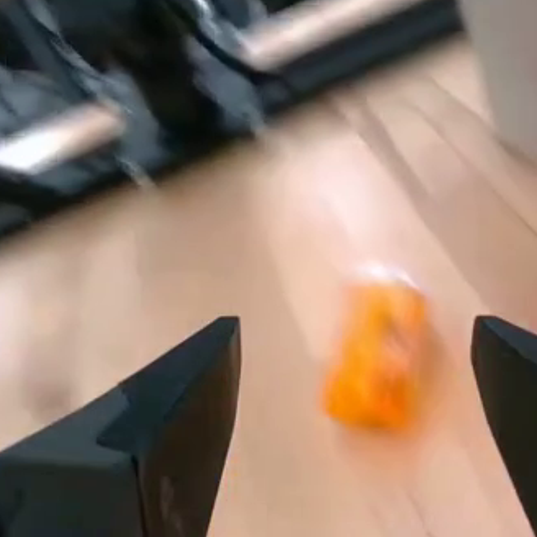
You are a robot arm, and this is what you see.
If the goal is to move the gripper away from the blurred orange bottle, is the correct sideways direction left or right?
left

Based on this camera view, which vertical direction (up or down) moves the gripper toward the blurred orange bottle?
down

